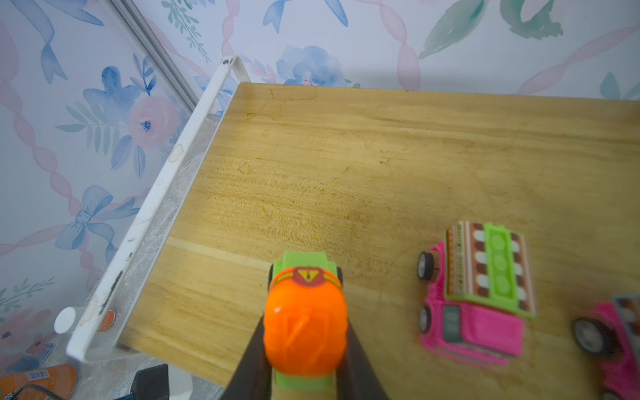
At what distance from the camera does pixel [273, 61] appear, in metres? It's 0.468 m away.
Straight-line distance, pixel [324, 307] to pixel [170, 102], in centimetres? Around 75.0 cm, point to point.
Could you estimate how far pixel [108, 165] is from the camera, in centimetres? Roughly 53.8 cm from the viewpoint.
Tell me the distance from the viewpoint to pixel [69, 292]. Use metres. I'd estimate 0.527 m.
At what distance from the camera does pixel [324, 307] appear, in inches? Roughly 2.7 in.
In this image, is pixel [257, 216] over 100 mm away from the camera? Yep.
